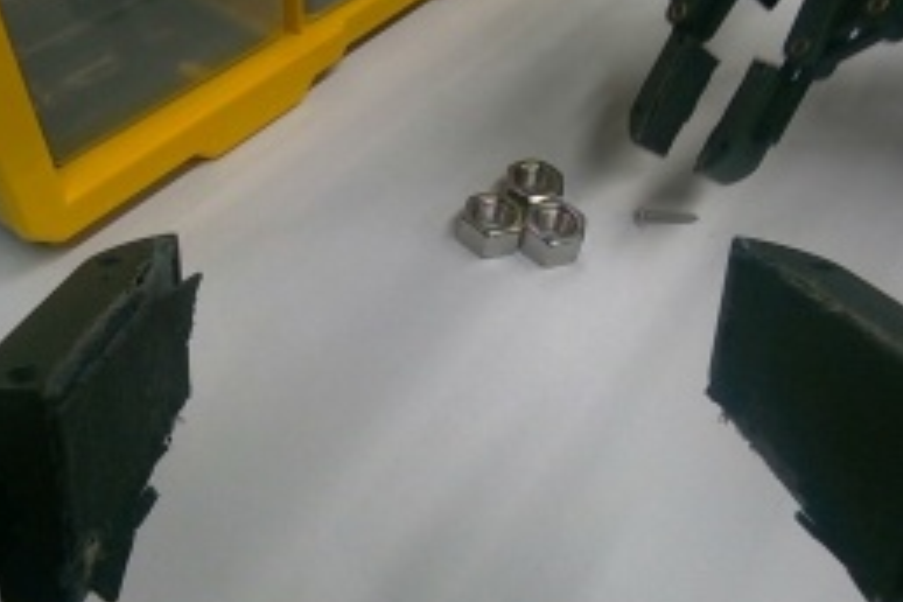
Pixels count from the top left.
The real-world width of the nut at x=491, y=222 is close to 2 cm.
